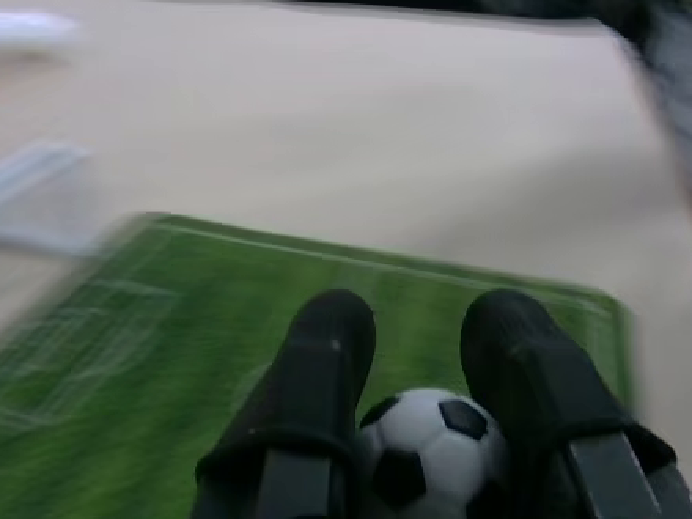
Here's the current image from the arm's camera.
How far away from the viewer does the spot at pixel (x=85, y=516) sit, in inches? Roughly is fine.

7in

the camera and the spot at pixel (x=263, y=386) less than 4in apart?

Yes

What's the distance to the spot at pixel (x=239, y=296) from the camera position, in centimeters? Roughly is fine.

26cm

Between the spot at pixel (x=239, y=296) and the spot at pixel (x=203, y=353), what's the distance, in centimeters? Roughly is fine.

4cm

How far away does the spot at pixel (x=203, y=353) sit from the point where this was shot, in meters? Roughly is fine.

0.23m

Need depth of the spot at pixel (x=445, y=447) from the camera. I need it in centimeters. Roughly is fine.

7cm

